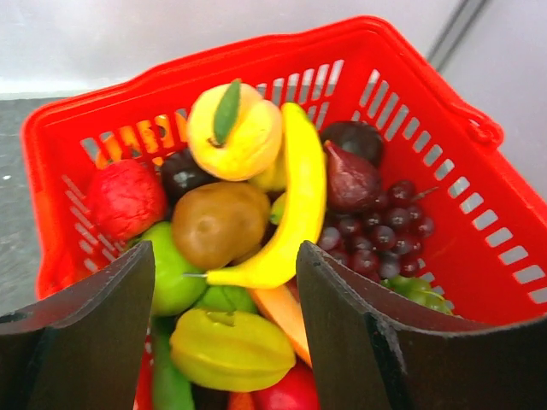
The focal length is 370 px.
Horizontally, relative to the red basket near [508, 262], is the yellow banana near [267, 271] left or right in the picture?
left

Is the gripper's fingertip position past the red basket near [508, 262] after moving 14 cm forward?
yes

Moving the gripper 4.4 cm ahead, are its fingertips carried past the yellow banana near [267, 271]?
no

